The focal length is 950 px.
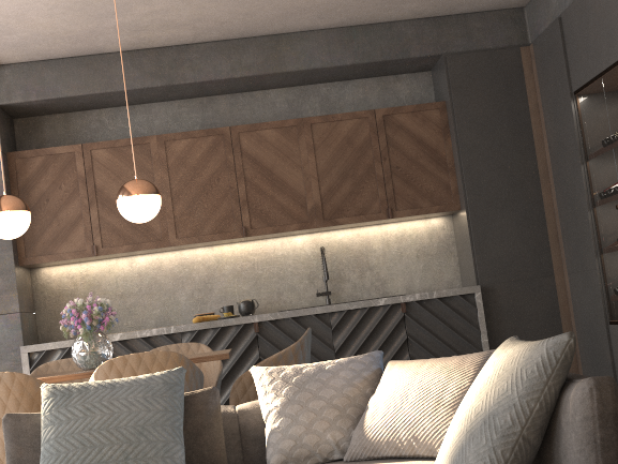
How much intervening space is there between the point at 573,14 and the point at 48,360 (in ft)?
14.5

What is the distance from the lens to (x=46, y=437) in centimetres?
324

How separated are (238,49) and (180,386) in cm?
429

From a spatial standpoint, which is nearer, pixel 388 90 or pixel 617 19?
pixel 617 19

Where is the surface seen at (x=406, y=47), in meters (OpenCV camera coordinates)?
(0.75, -1.42, 7.30)

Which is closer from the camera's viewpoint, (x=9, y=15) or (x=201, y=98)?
(x=9, y=15)

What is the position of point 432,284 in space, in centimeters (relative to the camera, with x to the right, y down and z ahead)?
(99, 42, 763)

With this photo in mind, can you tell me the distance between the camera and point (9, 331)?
272 inches

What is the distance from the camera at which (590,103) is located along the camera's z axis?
6345 millimetres

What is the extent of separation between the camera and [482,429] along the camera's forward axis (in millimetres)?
2179

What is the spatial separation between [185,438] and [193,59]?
4.34 m

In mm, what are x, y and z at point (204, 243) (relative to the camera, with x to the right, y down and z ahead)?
(-809, 92, 7295)

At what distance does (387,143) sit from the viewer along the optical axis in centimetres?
736

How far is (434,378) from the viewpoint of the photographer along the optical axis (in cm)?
320

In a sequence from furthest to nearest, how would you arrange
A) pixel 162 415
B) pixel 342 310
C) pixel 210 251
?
pixel 210 251 → pixel 342 310 → pixel 162 415

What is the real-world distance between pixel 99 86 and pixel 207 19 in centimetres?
104

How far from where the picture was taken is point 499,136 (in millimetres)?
7259

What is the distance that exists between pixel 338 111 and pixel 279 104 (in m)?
0.49

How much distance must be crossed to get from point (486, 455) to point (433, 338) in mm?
4912

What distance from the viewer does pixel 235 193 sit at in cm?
725

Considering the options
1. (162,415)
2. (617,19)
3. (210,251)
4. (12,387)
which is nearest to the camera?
(162,415)

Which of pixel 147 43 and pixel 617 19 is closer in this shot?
pixel 617 19

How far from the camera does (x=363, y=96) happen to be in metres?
7.74
